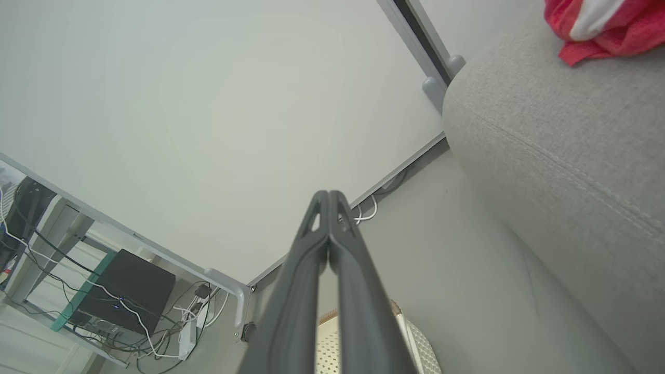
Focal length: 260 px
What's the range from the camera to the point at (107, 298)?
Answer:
approximately 144.2 cm
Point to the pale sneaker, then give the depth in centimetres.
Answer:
no pale sneaker visible
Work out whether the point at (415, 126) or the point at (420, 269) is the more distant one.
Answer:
the point at (415, 126)
